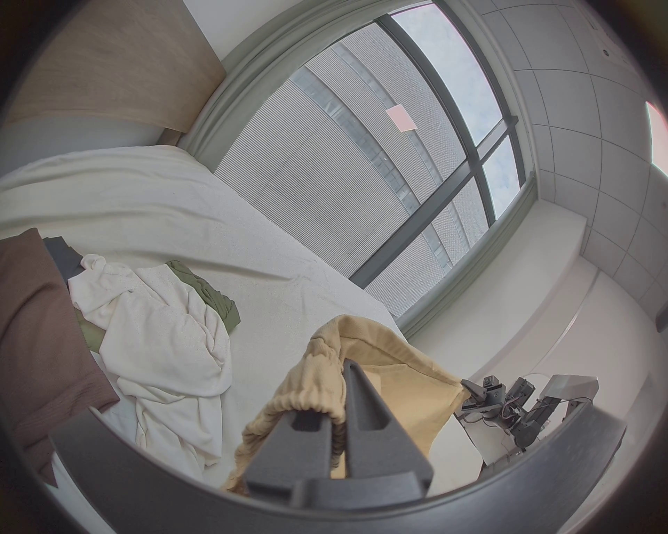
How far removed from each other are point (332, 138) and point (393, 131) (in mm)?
464

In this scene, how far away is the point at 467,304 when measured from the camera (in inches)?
68.42

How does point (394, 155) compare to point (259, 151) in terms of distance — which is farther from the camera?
point (394, 155)

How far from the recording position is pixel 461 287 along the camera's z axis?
69.35 inches

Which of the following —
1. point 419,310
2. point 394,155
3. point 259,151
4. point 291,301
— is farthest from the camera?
point 419,310

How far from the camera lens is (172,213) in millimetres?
361

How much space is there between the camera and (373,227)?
4.688ft

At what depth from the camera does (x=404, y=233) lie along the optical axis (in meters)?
1.436

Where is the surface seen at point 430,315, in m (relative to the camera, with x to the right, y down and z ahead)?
(1.087, 0.550, 1.832)

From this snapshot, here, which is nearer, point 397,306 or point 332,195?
point 332,195

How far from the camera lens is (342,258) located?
1.486 metres

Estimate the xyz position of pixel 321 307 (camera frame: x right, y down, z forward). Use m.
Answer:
(-0.043, 0.150, 0.659)

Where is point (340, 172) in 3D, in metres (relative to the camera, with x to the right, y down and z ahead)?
(0.047, -0.642, 1.140)

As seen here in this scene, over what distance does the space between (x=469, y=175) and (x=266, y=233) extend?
1679mm

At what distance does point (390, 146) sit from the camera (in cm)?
112.9

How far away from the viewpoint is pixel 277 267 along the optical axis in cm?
62.7

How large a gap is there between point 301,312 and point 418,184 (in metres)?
1.405

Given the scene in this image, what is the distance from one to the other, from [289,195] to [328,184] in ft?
0.900

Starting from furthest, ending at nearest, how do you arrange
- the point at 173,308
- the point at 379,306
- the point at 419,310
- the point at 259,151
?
1. the point at 419,310
2. the point at 379,306
3. the point at 259,151
4. the point at 173,308

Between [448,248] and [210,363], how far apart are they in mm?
2015

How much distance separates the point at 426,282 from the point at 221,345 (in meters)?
1.931

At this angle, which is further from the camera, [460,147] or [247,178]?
[460,147]

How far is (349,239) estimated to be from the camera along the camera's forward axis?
142.1cm
